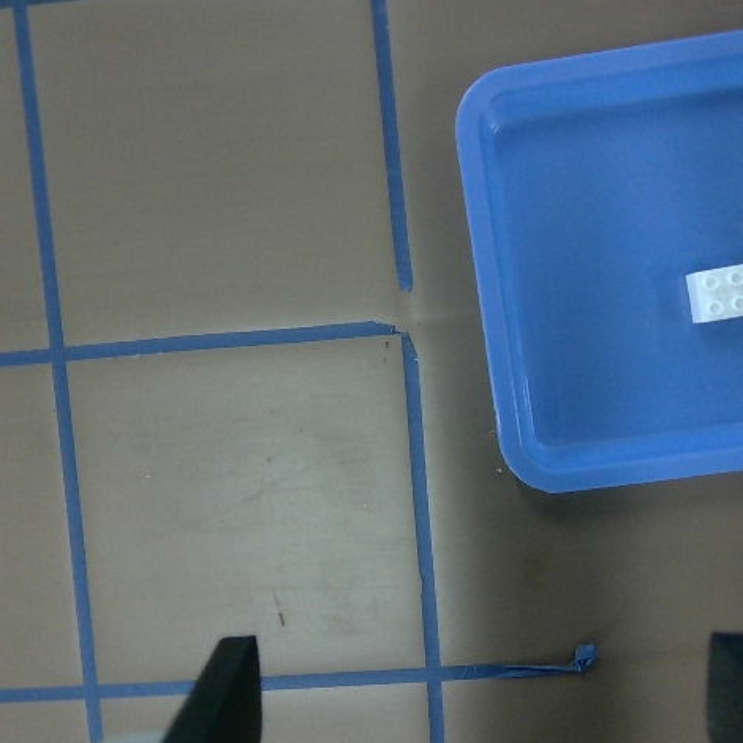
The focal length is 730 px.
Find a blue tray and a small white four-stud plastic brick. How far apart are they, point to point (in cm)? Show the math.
Blue tray: at (625, 171), depth ≈ 47.8 cm
Small white four-stud plastic brick: at (720, 290), depth ≈ 46.1 cm
Difference in the image plane ≈ 9.7 cm
Depth difference = 47.8 − 46.1 = 1.7 cm
Straight-line distance = √(difference in the image plane² + depth difference²) = √(9.7² + 1.7²) = 9.8 cm
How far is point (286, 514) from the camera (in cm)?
50.3
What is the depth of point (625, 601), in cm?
49.6
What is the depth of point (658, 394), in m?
0.49
